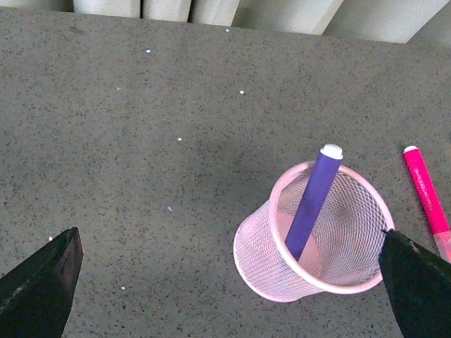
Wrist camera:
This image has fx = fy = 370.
The cup at pixel column 269, row 267 — how much sideways and how much up or down to line up, in inches? Round it. Say it as you would aloud.
Right: two inches, down: five inches.
fingertips to the cup at pixel column 269, row 267, forward component along the gripper's axis only, in inches? Round it. Say it as you would aloud.
Four inches.
